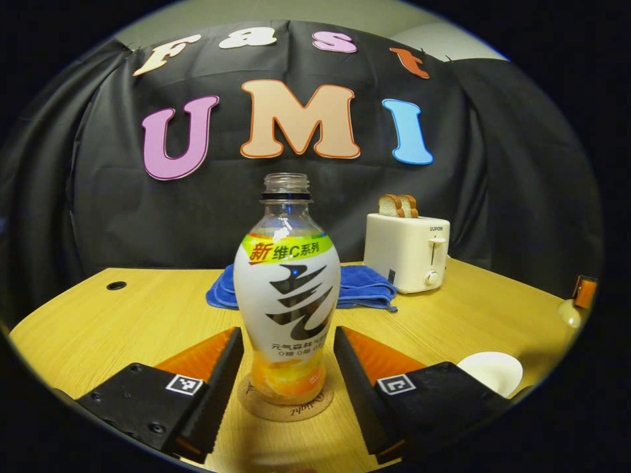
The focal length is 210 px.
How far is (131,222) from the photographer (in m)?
0.444

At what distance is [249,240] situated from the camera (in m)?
0.101

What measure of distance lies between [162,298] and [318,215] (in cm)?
45.5

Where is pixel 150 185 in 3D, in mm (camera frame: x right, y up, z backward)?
(-469, 173, -454)

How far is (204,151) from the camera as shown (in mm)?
480

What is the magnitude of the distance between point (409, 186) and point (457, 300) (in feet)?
1.467

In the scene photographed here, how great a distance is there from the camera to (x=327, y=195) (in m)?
0.582

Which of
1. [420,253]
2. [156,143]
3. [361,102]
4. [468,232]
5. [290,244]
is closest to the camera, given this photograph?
[290,244]

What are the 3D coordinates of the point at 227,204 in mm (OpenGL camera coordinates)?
(-235, 99, -526)

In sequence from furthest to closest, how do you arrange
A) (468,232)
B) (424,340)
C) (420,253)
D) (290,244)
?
(468,232), (420,253), (424,340), (290,244)

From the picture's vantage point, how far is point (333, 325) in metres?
0.270

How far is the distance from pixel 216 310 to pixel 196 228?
0.325m

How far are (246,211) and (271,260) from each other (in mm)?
486

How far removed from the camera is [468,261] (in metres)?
0.743

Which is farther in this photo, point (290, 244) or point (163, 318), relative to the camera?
point (163, 318)

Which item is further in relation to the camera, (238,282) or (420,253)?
(420,253)

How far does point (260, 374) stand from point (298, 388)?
0.099 ft

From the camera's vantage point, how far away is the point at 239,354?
0.118 m

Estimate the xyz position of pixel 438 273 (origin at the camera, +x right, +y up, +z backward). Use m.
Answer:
(0.246, -0.081, -0.362)

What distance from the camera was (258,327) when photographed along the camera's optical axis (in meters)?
0.101

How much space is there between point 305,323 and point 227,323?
219 millimetres

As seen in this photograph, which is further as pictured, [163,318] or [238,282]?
[163,318]

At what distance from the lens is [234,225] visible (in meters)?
0.541
